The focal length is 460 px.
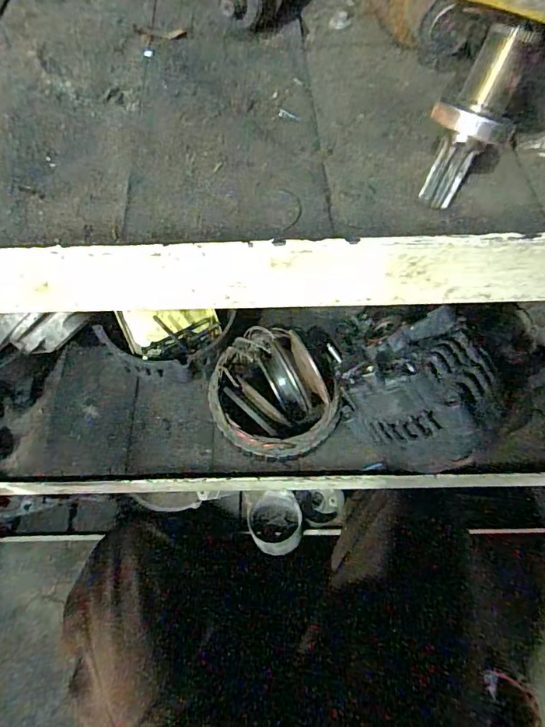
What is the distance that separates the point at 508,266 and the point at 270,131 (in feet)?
0.411

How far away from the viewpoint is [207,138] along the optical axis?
0.713 feet

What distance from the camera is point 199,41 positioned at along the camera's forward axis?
26.1cm

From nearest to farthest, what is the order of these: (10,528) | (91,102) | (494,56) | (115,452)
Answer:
(494,56) < (91,102) < (115,452) < (10,528)

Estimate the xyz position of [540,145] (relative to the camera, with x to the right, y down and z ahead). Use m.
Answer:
(0.123, -0.100, 0.209)

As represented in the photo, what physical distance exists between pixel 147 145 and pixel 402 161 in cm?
11.8

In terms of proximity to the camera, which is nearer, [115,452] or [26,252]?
[26,252]

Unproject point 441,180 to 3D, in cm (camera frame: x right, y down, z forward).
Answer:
(6.6, -7.2, 17.8)

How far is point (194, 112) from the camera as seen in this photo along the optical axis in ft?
0.745

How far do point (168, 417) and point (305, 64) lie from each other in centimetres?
35.9

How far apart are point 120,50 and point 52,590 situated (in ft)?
2.988

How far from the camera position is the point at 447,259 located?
0.169 metres

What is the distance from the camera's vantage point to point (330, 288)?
0.612ft

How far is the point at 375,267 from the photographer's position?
174 millimetres

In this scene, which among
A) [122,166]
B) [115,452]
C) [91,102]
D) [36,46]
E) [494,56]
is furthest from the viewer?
[115,452]

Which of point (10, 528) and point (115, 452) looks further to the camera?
point (10, 528)

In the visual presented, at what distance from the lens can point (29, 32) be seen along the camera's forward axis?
0.267 m

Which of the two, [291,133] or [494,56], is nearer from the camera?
[494,56]

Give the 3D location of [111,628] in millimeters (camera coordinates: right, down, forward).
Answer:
(-197, 324, 557)

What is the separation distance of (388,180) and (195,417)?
1.152 feet

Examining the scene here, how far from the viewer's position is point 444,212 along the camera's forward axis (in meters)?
0.186

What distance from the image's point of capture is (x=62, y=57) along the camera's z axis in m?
0.251

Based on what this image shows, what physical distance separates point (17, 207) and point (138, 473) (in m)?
0.332
